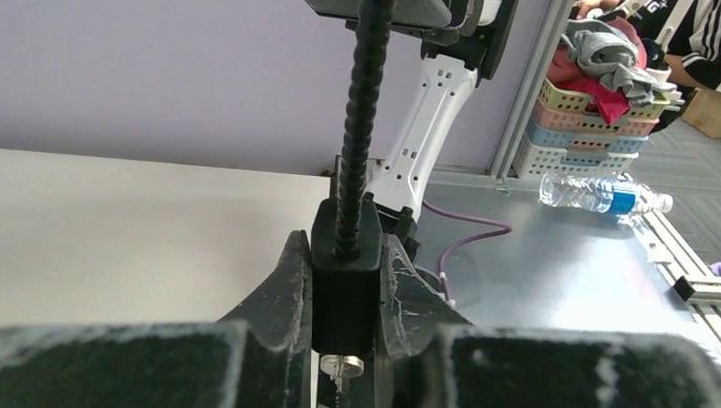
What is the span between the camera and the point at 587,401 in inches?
1.28

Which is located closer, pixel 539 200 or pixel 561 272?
pixel 561 272

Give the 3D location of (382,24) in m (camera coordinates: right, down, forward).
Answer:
(0.004, -0.032, 0.079)

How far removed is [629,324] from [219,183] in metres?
0.644

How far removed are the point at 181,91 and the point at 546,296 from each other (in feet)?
2.143

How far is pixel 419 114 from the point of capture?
504mm

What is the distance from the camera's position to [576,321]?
61.6cm

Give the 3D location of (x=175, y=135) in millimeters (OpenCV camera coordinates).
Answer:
(-329, -122, 798)

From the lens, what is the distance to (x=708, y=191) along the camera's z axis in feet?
8.050

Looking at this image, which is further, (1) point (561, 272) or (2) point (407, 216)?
(1) point (561, 272)

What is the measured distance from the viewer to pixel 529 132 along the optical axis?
0.795m

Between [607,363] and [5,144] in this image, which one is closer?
[607,363]

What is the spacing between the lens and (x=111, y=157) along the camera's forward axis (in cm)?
81.9

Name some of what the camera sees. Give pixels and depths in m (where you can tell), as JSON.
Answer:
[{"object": "black ribbed cable", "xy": [367, 93]}, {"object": "black lock block", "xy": [347, 282], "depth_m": 0.108}]

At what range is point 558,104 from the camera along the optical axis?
739mm

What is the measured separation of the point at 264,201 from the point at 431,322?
2.196 feet

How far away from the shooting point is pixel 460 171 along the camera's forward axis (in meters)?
0.852

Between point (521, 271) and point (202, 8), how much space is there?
61.6cm
